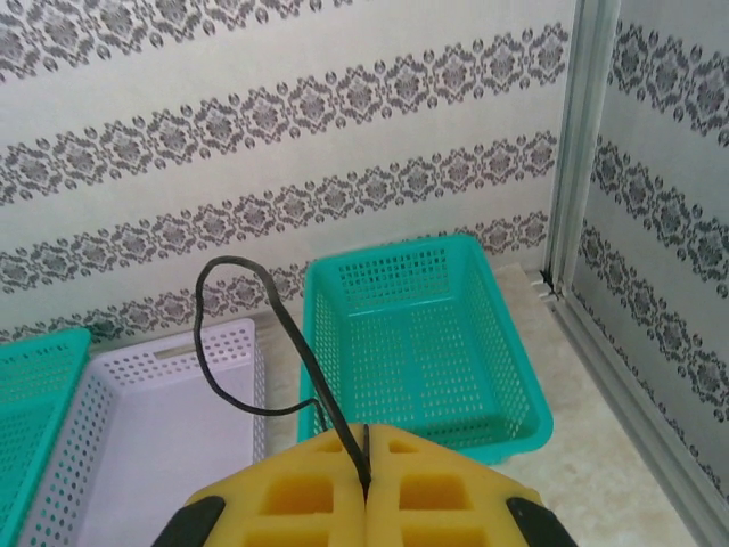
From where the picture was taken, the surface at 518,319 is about 26.7 inches away.
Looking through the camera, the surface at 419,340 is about 26.7 inches away.
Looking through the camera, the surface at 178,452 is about 23.8 inches away.
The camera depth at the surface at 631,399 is 22.7 inches.
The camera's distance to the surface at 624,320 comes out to 24.3 inches.
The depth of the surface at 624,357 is 24.6 inches.
